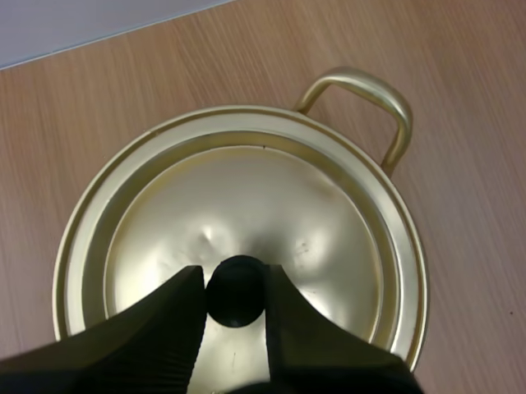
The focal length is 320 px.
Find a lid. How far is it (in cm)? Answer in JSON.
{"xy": [222, 182], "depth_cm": 15.9}
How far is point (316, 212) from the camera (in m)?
0.155
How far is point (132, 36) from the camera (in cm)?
23.7
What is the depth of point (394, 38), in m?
0.229
